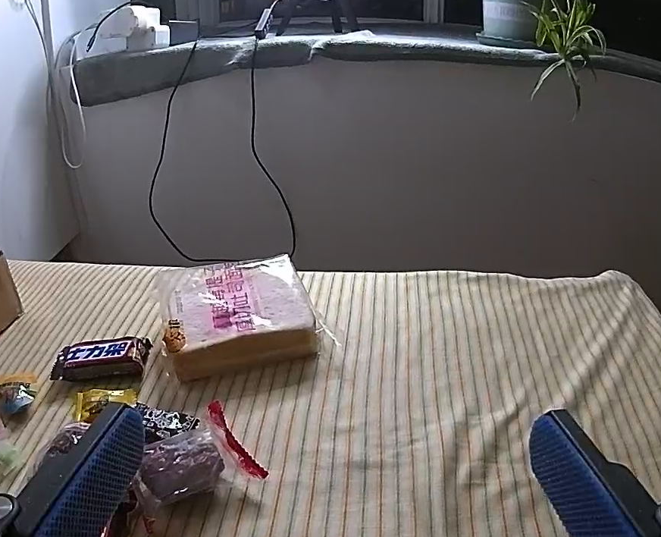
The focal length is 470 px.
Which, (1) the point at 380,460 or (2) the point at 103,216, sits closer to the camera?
(1) the point at 380,460

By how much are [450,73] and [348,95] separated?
0.493 ft

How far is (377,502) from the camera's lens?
0.230 metres

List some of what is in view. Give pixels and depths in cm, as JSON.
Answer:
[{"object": "bread bag", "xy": [243, 318], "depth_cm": 32.3}, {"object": "potted plant", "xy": [516, 2], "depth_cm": 58.1}, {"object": "dark chocolate bar", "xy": [101, 356], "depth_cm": 30.7}, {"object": "striped cloth", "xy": [444, 405], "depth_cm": 28.9}]

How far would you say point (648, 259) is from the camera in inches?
28.36

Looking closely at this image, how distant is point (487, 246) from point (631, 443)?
52.3 cm

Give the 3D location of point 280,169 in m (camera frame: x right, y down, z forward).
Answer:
(-0.077, -0.152, 0.704)

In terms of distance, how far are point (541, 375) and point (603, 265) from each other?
553 mm

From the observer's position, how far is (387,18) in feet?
4.139

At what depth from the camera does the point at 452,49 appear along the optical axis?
59.5cm

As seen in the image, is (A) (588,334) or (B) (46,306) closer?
(A) (588,334)

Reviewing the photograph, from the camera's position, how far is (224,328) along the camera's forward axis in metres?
0.315

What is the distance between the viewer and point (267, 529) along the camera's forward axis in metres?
0.216

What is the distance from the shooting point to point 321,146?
681 mm

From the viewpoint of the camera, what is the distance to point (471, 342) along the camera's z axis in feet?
1.123

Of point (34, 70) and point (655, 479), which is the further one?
point (34, 70)

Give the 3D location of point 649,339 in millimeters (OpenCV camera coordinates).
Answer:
(263, 57, 318)

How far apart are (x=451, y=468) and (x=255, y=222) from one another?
57.8 cm
